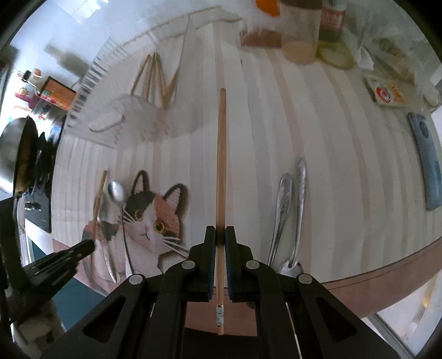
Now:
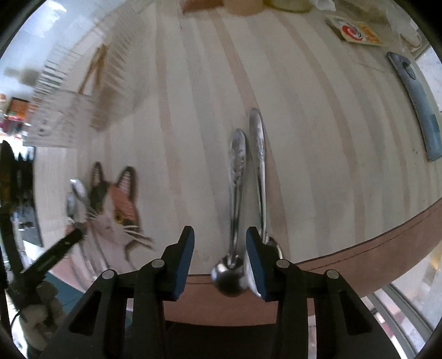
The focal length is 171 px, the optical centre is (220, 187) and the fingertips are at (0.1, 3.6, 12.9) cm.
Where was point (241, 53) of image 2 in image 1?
[295, 102]
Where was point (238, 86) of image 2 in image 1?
[291, 135]
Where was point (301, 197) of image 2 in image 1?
[325, 233]
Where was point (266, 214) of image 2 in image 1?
[299, 244]
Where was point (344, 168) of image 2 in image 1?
[360, 213]
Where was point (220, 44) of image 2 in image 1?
[277, 88]
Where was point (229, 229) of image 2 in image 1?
[270, 253]
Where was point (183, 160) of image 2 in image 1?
[236, 189]
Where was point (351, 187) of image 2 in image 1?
[362, 228]
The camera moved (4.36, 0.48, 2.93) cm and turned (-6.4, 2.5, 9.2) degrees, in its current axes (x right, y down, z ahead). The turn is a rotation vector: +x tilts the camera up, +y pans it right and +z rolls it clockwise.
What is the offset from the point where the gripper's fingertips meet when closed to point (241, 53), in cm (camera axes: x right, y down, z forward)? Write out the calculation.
Same point in image 1: (295, 102)
Lens distortion: too large to triangulate
Estimated depth ≈ 14.0 cm
Right of the camera ≈ 2.3 cm
Down from the camera ≈ -14.5 cm
Offset = (right, down, depth) - fingertips = (2.3, -14.5, 14.0) - (0.1, 3.6, 12.9) = (2.2, -18.1, 1.1) cm
Would closing now pinch that exact spot? no
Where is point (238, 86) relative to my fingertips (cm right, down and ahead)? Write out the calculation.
Same point in image 1: (291, 135)
Lens distortion: too large to triangulate
Estimated depth ≈ 14.2 cm
Right of the camera ≈ 1.8 cm
Down from the camera ≈ -9.7 cm
Offset = (right, down, depth) - fingertips = (1.8, -9.7, 14.2) - (0.1, 3.6, 12.9) = (1.7, -13.3, 1.3) cm
Would closing now pinch that exact spot? no
